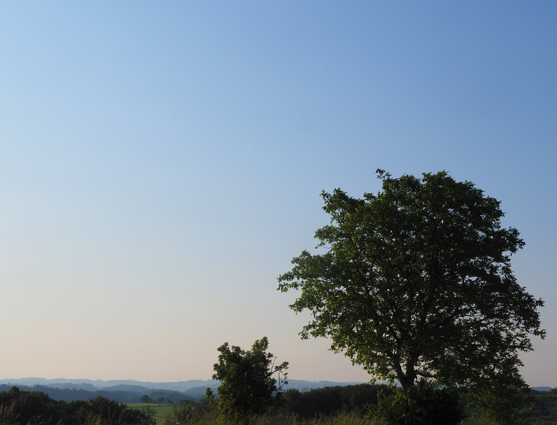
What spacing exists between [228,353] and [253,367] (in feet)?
4.04

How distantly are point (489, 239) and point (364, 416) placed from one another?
9996 millimetres

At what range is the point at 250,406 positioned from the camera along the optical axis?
20.4m

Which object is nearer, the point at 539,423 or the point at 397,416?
the point at 397,416

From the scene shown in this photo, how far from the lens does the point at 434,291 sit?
23187 mm

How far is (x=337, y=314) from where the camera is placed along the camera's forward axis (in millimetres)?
24194

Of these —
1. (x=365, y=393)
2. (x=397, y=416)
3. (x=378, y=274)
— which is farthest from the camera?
(x=365, y=393)

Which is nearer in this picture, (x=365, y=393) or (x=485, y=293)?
(x=485, y=293)

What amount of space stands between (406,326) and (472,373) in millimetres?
3731

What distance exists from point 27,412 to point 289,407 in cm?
2957

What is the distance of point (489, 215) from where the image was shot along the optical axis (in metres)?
24.0

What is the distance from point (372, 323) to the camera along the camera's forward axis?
77.5ft

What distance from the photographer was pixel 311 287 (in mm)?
24761

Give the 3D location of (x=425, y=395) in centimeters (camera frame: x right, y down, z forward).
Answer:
(607, 756, 2034)

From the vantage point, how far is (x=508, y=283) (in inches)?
932

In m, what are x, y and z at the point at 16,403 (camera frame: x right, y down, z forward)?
(-24.63, 17.98, 46.28)

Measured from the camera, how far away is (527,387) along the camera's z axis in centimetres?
2355

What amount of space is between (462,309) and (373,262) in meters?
4.67

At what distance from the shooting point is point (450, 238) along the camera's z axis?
22882 mm

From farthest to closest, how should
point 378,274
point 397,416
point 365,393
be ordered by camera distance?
point 365,393 → point 378,274 → point 397,416

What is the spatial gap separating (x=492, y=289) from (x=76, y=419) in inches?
1564

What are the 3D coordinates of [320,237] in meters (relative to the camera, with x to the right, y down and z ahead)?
(2.20, 1.34, 25.97)
